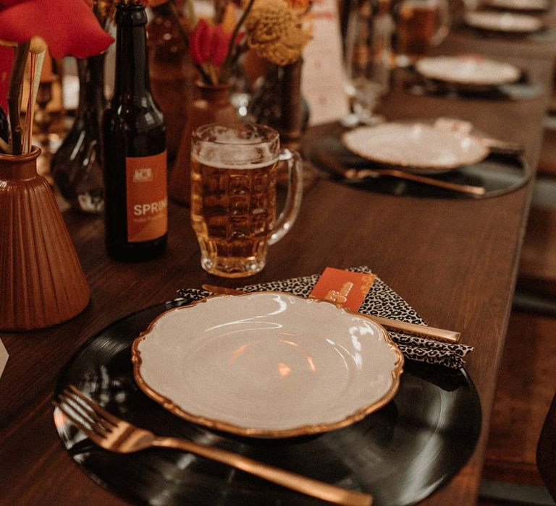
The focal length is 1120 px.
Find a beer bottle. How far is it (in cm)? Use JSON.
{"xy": [135, 149], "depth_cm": 96.6}
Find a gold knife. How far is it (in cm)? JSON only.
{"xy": [381, 321], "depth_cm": 90.6}
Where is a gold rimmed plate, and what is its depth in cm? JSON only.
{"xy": [266, 363], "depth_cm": 83.7}
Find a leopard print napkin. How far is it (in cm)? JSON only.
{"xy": [377, 307], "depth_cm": 94.3}
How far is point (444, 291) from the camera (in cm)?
100.7
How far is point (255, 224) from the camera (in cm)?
100.3
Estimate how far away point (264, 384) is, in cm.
81.4
